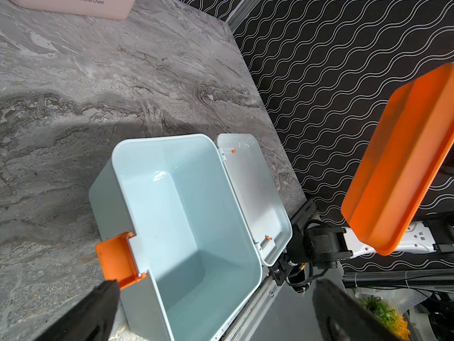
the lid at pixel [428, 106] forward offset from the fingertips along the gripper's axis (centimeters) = 17.4
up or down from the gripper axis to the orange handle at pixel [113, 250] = down
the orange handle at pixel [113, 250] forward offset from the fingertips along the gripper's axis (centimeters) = 8.1
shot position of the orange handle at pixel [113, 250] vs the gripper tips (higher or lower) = higher
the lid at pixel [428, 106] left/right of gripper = right
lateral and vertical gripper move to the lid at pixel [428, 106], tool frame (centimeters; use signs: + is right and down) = 23.2, -4.9
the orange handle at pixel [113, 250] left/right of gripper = left
